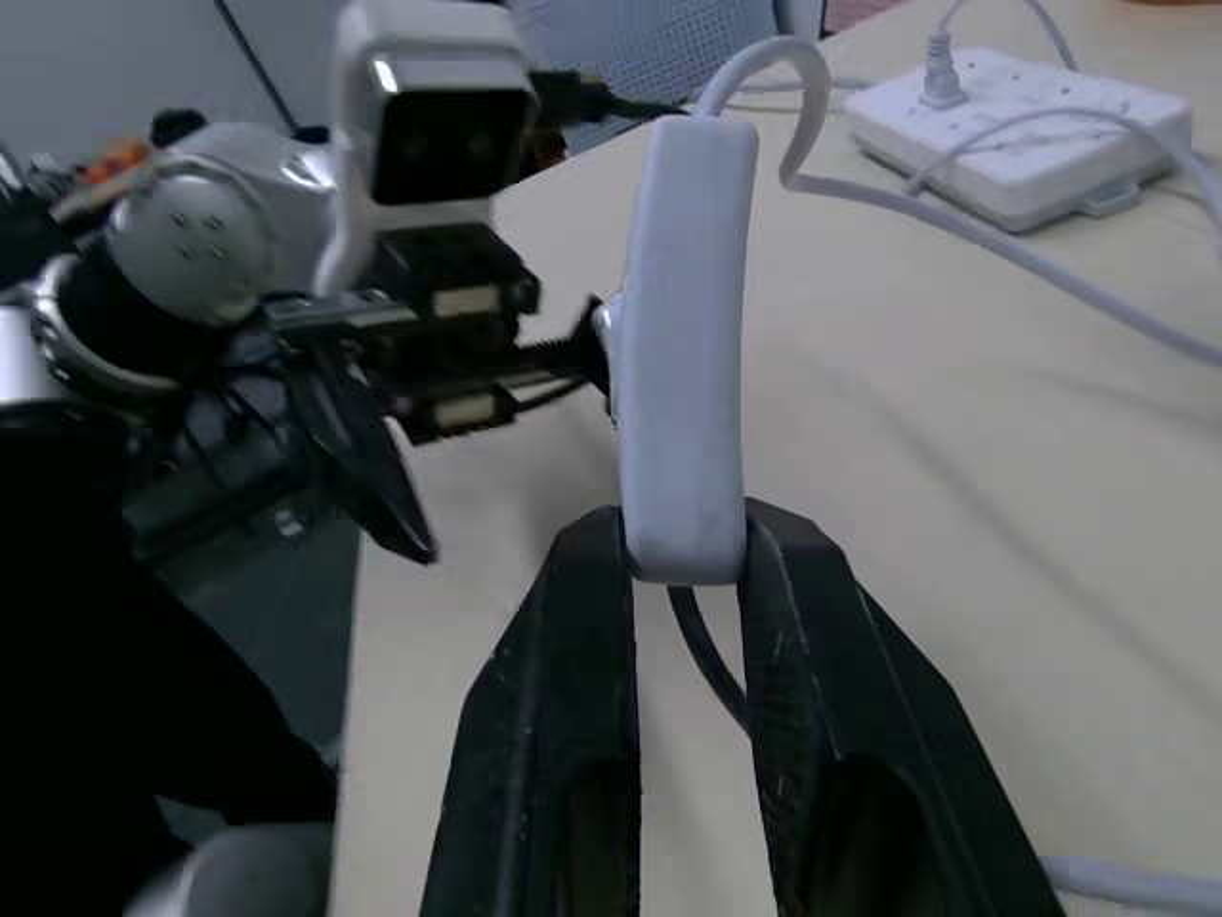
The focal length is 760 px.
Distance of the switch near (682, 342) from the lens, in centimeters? 9.0 centimeters
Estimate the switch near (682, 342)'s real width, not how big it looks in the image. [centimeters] 1.6 centimeters
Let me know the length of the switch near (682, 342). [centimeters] 5.9 centimeters
